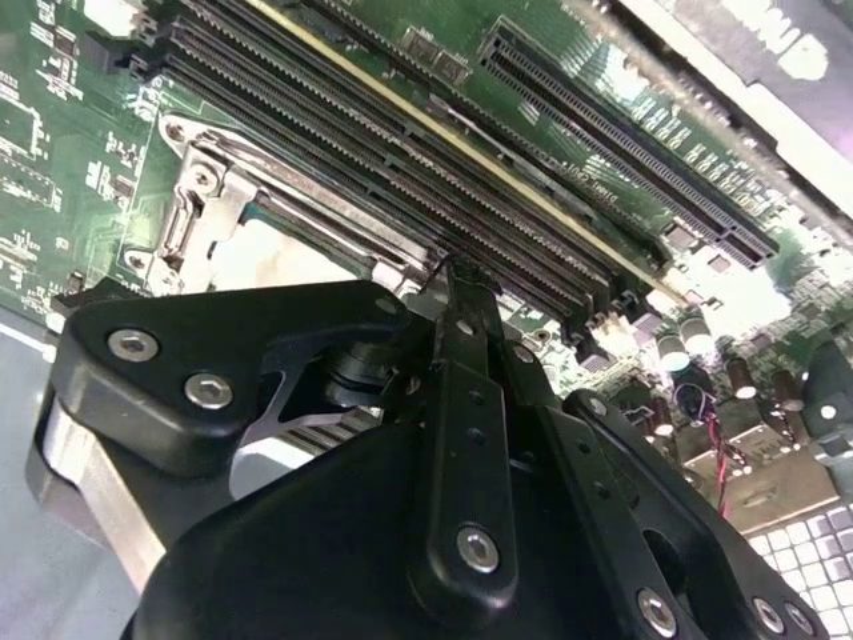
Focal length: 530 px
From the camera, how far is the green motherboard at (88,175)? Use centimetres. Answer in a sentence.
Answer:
The estimated depth of the green motherboard at (88,175) from the camera is 16.1 centimetres.
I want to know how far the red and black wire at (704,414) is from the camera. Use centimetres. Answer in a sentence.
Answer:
Seen from the camera, the red and black wire at (704,414) lies at a depth of 16.2 centimetres.
